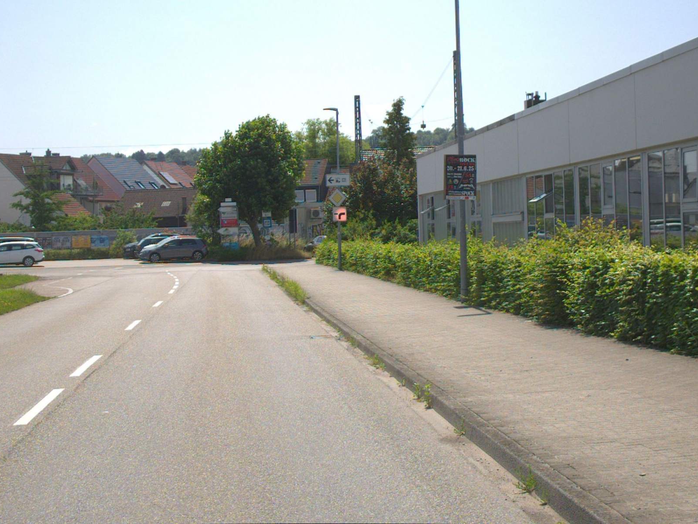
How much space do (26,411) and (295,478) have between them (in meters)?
4.52

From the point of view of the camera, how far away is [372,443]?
1111 cm

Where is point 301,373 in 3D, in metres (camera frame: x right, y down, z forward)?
(-0.54, 1.25, 16.96)

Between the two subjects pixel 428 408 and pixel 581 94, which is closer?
pixel 428 408

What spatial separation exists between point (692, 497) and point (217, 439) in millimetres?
4320

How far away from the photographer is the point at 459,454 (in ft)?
34.2

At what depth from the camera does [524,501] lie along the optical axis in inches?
338

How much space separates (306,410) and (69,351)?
26.7ft

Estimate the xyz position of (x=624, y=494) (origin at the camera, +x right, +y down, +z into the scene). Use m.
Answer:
(1.48, 1.24, 8.06)

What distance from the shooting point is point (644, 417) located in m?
11.0

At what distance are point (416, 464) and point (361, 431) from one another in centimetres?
175

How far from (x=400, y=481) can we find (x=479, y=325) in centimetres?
1309

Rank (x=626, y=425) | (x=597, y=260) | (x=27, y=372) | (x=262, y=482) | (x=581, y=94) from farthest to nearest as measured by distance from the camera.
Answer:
(x=581, y=94) > (x=597, y=260) > (x=27, y=372) > (x=626, y=425) > (x=262, y=482)

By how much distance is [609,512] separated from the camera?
297 inches

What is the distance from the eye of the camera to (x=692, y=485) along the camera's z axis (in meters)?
8.12

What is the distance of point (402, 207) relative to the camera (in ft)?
243

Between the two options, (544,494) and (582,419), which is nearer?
(544,494)

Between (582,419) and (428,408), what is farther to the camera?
(428,408)

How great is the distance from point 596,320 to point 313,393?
5.85 m

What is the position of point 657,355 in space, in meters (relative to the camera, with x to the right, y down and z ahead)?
(3.24, 0.97, 15.73)

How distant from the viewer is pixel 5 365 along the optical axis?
18.6 m

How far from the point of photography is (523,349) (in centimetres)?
1763

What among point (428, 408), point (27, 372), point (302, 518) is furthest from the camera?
point (27, 372)
